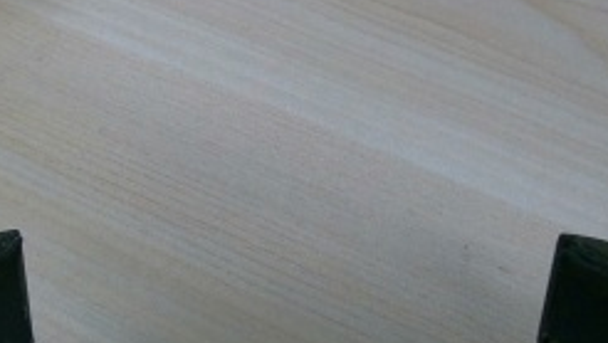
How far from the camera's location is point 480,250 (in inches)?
5.70

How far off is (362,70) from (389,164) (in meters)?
0.031

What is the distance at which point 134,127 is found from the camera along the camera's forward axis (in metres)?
0.154

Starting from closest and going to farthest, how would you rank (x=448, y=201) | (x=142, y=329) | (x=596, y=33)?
(x=142, y=329)
(x=448, y=201)
(x=596, y=33)

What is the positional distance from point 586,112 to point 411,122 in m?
0.049

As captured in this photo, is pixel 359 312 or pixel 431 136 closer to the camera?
pixel 359 312

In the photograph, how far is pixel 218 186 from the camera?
0.148 m

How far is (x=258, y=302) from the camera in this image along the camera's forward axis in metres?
0.135

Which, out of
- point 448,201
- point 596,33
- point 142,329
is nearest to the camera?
point 142,329

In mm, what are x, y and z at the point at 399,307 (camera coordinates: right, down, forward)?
(24, 34, 137)

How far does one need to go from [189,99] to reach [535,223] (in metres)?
0.101

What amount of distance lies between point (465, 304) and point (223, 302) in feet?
0.200

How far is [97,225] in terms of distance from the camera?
14.0 centimetres

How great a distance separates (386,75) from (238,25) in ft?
0.158

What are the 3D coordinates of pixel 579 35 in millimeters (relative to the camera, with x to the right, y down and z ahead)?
(81, -40, 176)

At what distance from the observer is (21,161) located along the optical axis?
0.147 meters

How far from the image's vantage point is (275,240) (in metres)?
0.142

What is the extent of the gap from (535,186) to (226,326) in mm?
91

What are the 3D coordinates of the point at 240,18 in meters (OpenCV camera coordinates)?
(-0.020, -0.048, 0.172)

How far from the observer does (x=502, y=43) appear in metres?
0.173

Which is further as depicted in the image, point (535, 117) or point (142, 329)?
point (535, 117)

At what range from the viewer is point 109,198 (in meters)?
0.144

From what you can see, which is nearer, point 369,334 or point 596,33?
point 369,334
